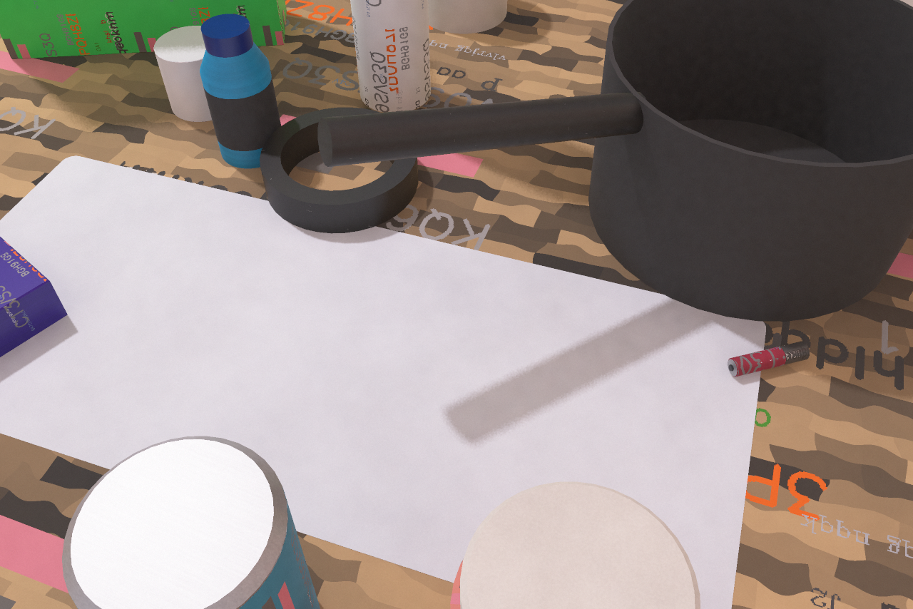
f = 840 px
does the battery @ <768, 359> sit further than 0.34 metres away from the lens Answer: Yes
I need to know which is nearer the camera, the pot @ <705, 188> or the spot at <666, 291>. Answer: pot @ <705, 188>
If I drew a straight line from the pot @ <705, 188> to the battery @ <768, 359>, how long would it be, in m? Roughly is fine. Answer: 0.10
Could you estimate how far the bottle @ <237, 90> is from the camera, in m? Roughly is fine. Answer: 0.53
